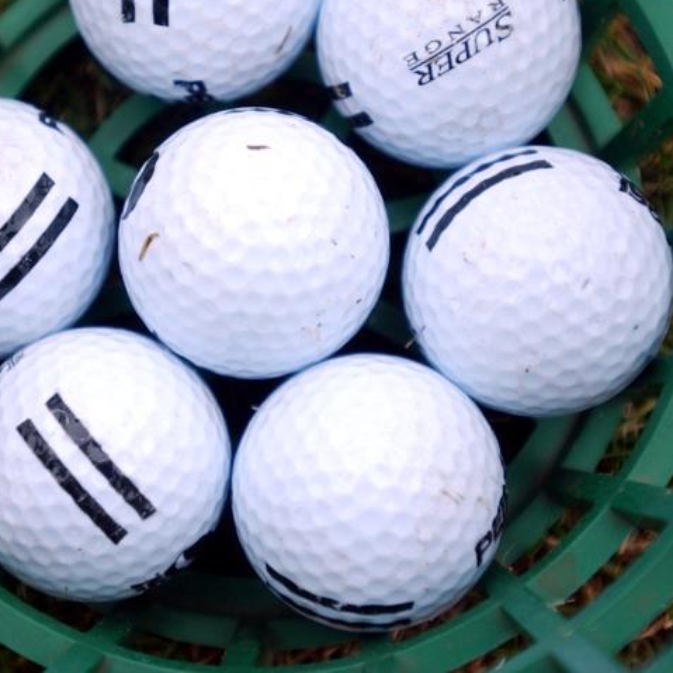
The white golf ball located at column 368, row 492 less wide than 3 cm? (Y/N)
N
